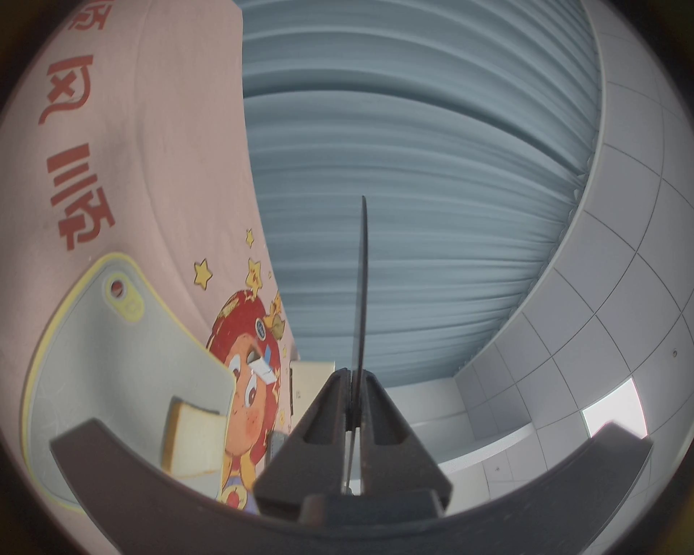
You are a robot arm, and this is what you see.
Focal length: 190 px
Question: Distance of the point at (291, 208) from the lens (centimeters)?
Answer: Around 87.1 cm.

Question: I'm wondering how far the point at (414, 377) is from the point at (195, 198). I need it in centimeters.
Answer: Somewhere around 303.1 cm.

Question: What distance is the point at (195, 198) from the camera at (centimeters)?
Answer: About 17.8 cm.

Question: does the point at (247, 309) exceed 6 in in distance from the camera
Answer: yes

